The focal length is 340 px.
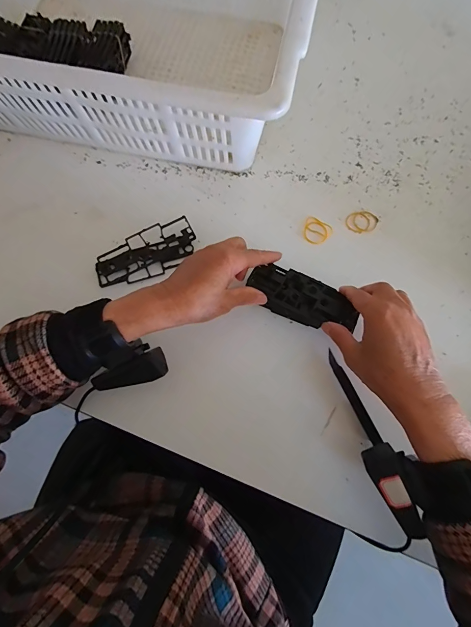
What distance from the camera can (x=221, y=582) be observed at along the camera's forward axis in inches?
12.60

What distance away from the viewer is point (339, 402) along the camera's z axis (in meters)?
0.378

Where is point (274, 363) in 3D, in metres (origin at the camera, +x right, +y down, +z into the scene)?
(0.048, 0.061, 0.411)

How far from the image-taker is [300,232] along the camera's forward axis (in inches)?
16.95

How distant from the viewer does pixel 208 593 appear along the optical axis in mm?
305

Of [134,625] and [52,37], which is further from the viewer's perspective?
[52,37]

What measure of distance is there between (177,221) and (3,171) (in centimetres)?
32.7

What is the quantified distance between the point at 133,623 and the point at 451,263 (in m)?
0.475

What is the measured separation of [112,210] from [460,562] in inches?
20.19

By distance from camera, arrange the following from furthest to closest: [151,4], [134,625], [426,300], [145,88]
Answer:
[151,4], [426,300], [145,88], [134,625]

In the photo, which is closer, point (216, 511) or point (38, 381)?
point (38, 381)

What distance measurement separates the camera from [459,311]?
0.398 m

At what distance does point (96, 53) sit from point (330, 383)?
54.2 cm

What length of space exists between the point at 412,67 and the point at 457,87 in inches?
2.91

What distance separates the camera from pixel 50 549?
292mm

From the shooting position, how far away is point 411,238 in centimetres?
42.9

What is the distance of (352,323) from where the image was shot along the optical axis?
0.353 meters

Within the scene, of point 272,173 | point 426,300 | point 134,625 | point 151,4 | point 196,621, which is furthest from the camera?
point 151,4

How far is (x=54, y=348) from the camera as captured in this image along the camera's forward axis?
28.2cm

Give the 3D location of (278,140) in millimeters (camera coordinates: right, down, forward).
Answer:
(61, -246, 477)

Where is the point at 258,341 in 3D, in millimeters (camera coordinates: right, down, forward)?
(28, 35, 413)

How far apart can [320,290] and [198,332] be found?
15.4 cm

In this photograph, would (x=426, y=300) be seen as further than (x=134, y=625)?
Yes
